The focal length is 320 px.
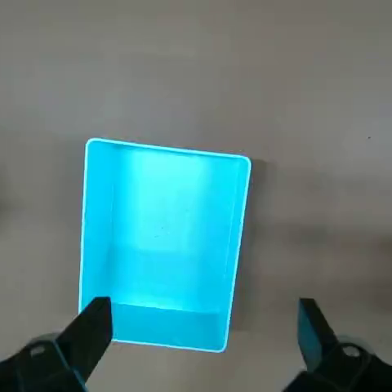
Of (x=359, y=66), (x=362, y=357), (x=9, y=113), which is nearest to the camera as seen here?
(x=362, y=357)

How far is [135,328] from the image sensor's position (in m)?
0.55

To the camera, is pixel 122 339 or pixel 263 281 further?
pixel 263 281

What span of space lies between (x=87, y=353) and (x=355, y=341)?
638 millimetres

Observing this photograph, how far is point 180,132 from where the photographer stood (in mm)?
558

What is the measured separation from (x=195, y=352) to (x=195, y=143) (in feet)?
1.34

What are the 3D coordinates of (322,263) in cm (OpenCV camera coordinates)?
(23.9, 12.9, 57.6)

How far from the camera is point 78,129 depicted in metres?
0.57

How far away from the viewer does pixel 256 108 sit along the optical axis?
54.2cm

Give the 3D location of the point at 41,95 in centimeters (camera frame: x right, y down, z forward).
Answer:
(-26.4, -17.3, 56.7)

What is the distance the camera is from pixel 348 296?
22.91 inches

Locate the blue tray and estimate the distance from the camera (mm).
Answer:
[164,245], 593 mm

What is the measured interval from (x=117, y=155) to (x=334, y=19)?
43.4 cm

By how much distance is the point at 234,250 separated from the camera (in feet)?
1.68

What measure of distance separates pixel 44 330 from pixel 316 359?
26.18 inches

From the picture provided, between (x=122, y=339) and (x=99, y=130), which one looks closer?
(x=122, y=339)

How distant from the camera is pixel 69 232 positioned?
1.978ft

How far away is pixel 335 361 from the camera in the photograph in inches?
3.45
